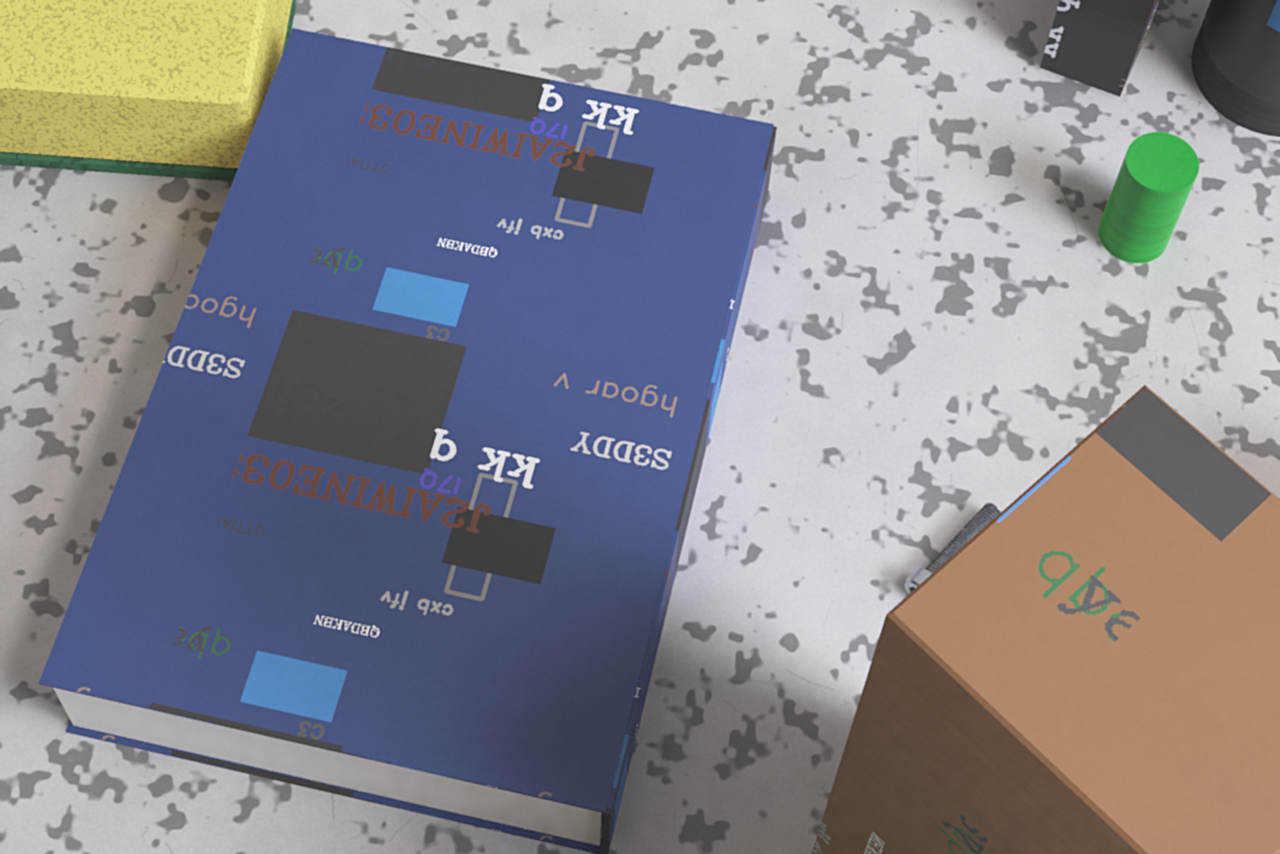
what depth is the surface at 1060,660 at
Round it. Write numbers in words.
fourteen inches
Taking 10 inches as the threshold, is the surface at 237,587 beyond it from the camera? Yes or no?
yes
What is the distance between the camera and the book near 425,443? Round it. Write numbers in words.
twenty-two inches
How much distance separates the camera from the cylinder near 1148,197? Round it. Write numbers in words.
twenty-four inches
